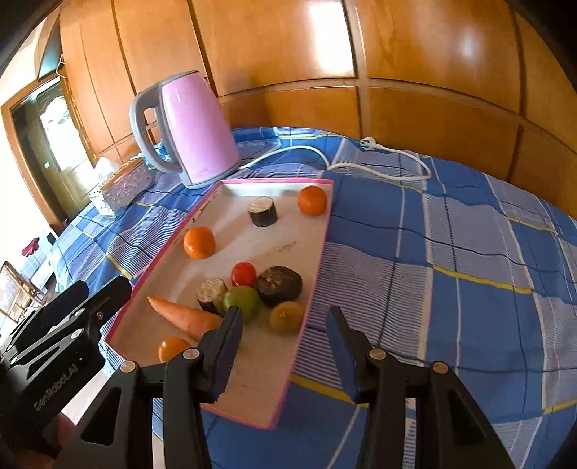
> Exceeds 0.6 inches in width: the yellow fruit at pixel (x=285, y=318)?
Yes.
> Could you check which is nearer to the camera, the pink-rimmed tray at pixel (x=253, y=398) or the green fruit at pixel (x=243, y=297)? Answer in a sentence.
Out of the pink-rimmed tray at pixel (x=253, y=398) and the green fruit at pixel (x=243, y=297), closest to the camera is the pink-rimmed tray.
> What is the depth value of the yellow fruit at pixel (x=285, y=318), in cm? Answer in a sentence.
The yellow fruit at pixel (x=285, y=318) is at a depth of 16.7 centimetres.
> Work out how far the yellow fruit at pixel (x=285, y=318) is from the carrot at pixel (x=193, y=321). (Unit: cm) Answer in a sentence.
The carrot at pixel (x=193, y=321) lies at a distance from the yellow fruit at pixel (x=285, y=318) of about 7.7 centimetres.
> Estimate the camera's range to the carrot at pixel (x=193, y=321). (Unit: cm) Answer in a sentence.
The estimated depth of the carrot at pixel (x=193, y=321) from the camera is 16.7 centimetres.
